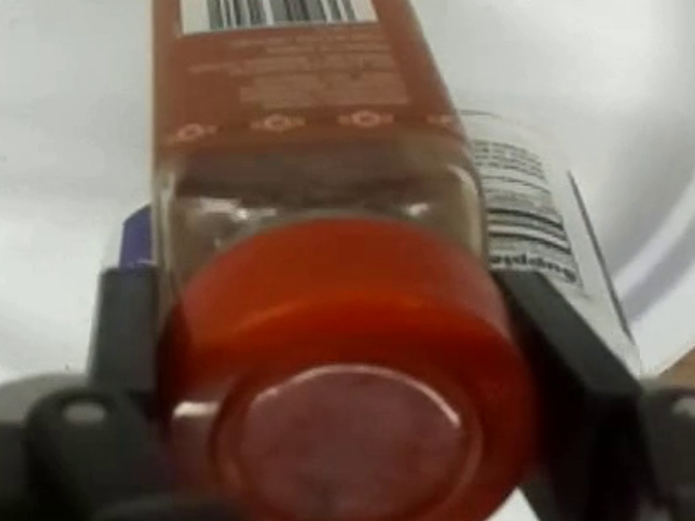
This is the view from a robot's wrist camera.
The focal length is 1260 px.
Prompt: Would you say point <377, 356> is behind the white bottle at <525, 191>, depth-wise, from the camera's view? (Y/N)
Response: N.

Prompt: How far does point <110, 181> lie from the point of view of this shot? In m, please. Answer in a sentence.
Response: Point <110, 181> is at a depth of 0.255 m.

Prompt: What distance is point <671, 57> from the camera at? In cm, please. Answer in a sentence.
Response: The range from the camera to point <671, 57> is 24.1 cm.

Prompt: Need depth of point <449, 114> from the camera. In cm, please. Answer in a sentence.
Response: Looking through the camera, point <449, 114> is about 17.8 cm away.

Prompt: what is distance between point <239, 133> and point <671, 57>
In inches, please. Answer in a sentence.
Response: The direct distance between point <239, 133> and point <671, 57> works out to 4.1 in.

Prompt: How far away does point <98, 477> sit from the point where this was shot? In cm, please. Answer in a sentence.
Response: The distance between the lens and point <98, 477> is 11.2 cm.

